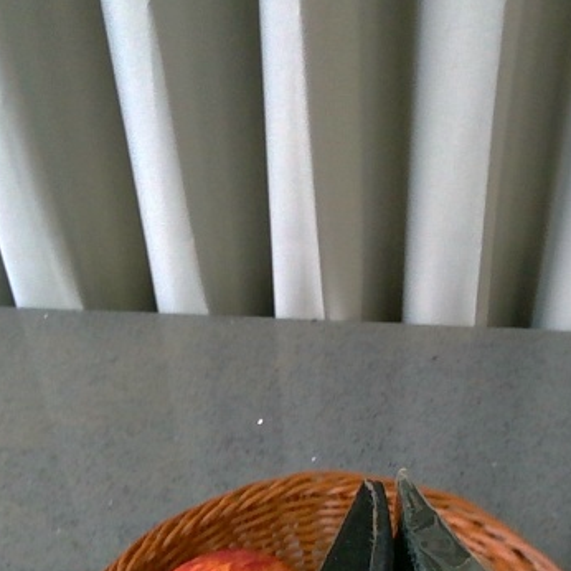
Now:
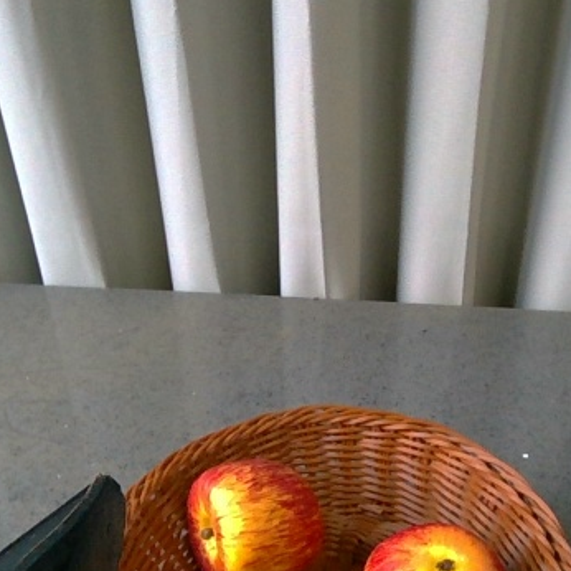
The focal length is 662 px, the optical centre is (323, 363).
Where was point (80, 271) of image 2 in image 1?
[54, 292]
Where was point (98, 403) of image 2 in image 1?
[67, 451]
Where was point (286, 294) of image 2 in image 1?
[280, 315]
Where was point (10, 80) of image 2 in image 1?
out of view
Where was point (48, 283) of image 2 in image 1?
[21, 305]
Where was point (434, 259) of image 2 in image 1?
[444, 277]
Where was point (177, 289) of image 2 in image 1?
[161, 311]
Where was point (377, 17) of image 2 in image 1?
[378, 7]
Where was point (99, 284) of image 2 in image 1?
[76, 306]
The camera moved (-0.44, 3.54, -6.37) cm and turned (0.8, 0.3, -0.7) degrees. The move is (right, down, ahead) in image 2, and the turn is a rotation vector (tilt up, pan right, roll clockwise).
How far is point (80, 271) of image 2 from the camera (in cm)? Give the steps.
Match in image 1: (54, 292)
Lens distortion: small
Corrected for the turn = (54, 292) rotated by (-0.8, -0.3, 0.7) degrees = (51, 298)
Shift in x = 51 - 80 = -29 px
Pixels from centre = 51 - 323 = -272 px
Depth = (focal length · move right - pixels from centre · move ahead) / shift = (662 · (-0.44) - (-272) · (-6.37)) / (-29) = (-291.28 - 1732.64) / (-29) = -2023.92 / (-29) = 69.8 cm
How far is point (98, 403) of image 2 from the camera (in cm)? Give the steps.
Match in image 1: (67, 451)
Lens distortion: small
Corrected for the turn = (67, 451) rotated by (-0.8, -0.3, 0.7) degrees = (61, 457)
Shift in y = 457 - 403 = 54 px
Pixels from centre = 457 - 363 = 94 px
Depth = (focal length · move down - pixels from centre · move ahead) / shift = (662 · 3.54 - 94 · (-6.37)) / 54 = (2343.48 - (-598.78)) / 54 = 2942.26 / 54 = 54.5 cm
